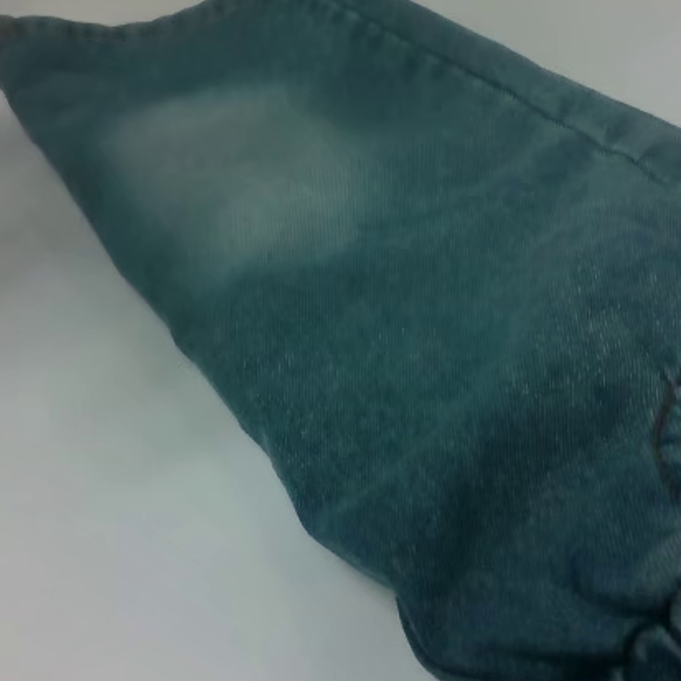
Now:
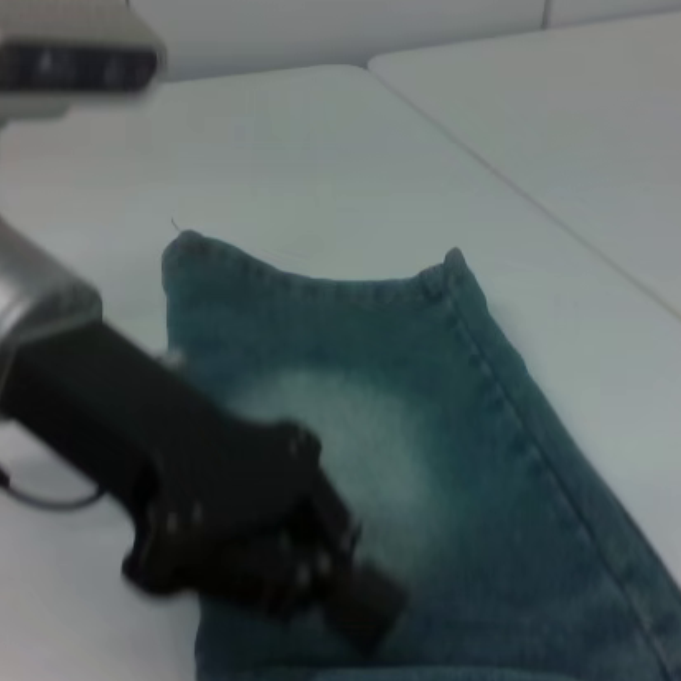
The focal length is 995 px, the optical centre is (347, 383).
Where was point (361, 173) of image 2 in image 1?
out of view
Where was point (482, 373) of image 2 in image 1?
[351, 21]
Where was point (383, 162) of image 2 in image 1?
out of view
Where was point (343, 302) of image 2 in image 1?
[187, 30]
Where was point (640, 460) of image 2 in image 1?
[543, 30]
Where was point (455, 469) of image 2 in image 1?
[359, 110]
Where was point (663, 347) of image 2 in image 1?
out of view
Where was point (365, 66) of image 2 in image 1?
out of view
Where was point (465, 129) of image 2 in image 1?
out of view
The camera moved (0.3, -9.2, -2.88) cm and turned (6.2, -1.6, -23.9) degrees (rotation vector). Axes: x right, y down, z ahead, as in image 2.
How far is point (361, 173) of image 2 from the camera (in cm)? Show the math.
In image 1: out of view, so can't triangulate
Estimated depth ~ 70.0 cm
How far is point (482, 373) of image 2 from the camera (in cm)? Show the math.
In image 1: (351, 21)
Lens distortion: small
With the camera's turn undone = (351, 21) rotated by (-6.2, 1.6, 23.9) degrees = (498, 172)
Parallax in y = 172 - 373 = -201 px
Pixels from centre = 172 - 383 = -211 px
Depth = (focal length * move down - pixels from centre * move ahead) / parallax = (995 * (-9.2) - (-211) * (-2.88)) / (-201) = (-9154 - 607.68) / (-201) = -9761.68 / (-201) = 48.6 cm
